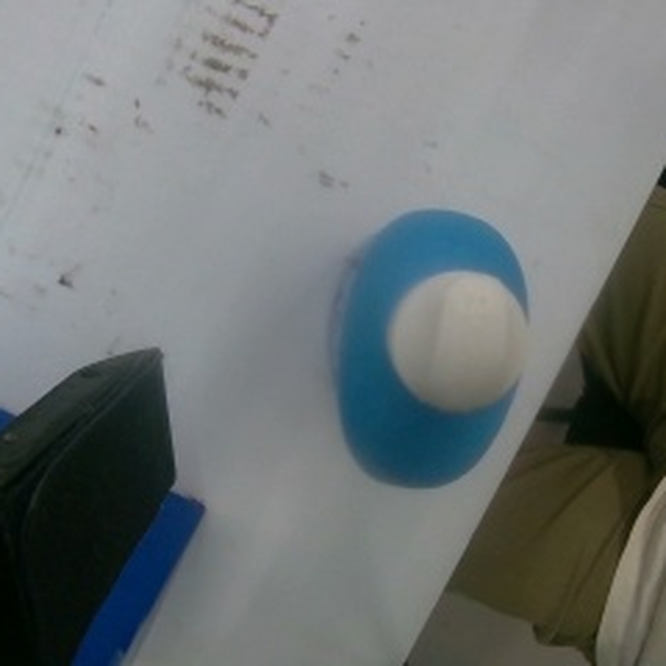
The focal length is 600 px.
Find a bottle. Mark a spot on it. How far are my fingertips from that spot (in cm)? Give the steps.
Where the fingertips would meet: pixel (426, 373), depth ~ 11.4 cm
Bottle: pixel (425, 364), depth ~ 13.7 cm
Forward = object depth - fingertip depth = 13.7 - 11.4 = 2.3 cm
Right of the fingertips ~ 0.2 cm
Down from the fingertips ~ 0.0 cm
Distance = sqrt(forward**2 + right**2 + down**2) = sqrt(2.3**2 + 0.2**2 + 0.0**2) = 2.3 cm
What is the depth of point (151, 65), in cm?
30.6
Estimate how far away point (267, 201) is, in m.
0.316
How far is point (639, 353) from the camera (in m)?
0.497
